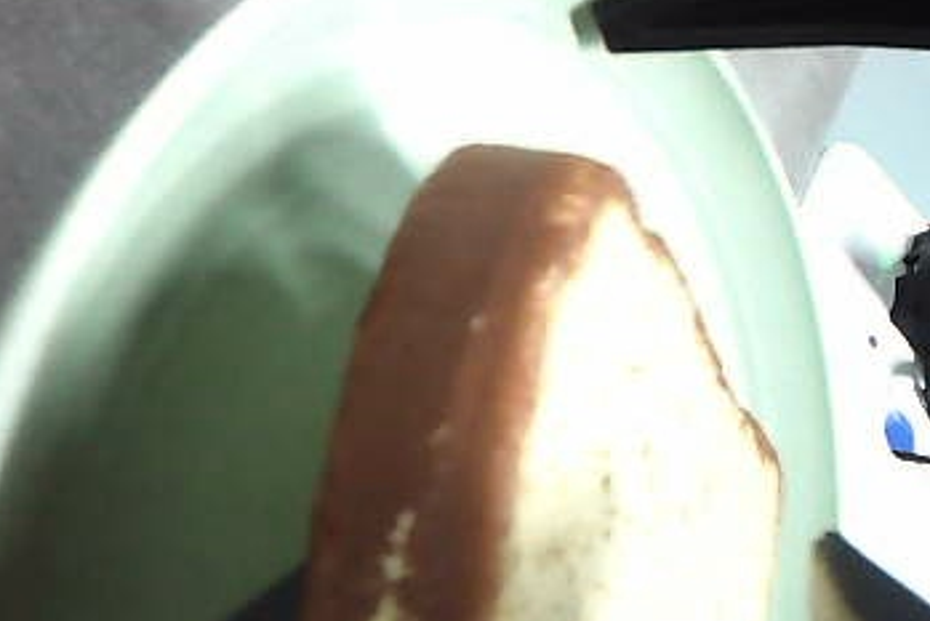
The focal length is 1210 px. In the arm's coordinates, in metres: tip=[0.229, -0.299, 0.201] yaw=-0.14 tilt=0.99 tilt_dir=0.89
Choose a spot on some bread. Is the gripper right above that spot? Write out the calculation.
Bread: pixel (542, 545)
Where the gripper would land: (597, 572)
Gap right in the image ≈ -0.023 m
Gap up in the image ≈ -0.004 m
Image right, in the arm's axes = (cos(yaw), sin(yaw)) = (cos(-0.14), sin(-0.14)) = (0.990, -0.140)
Image up, in the arm's axes = (-sin(yaw), cos(yaw)) = (0.140, 0.990)
Move = gap right · image right + gap up · image up = -0.023 · (0.990, -0.140) + (-0.004) · (0.140, 0.990) = (-0.023, -0.001) m
Target = tip + move = (0.229, -0.299) + (-0.023, -0.001) = (0.206, -0.300) m
Length of the move = √((-0.023)² + (-0.001)²) = 0.023 m
Lined up (within 0.02 m)? 0.023 ≥ 0.02, so no
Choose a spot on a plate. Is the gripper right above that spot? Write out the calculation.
Plate: pixel (219, 358)
Where the gripper would land: (597, 572)
Gap right in the image ≈ -0.032 m
Gap up in the image ≈ 0.025 m
Image right, in the arm's axes = (cos(yaw), sin(yaw)) = (cos(-0.14), sin(-0.14)) = (0.990, -0.140)
Image up, in the arm's axes = (-sin(yaw), cos(yaw)) = (0.140, 0.990)
Move = gap right · image right + gap up · image up = -0.032 · (0.990, -0.140) + 0.025 · (0.140, 0.990) = (-0.028, 0.029) m
Target = tip + move = (0.229, -0.299) + (-0.028, 0.029) = (0.201, -0.270) m
Length of the move = √((-0.028)² + 0.029²) = 0.040 m
Lined up (within 0.02 m)? 0.040 ≥ 0.02, so no
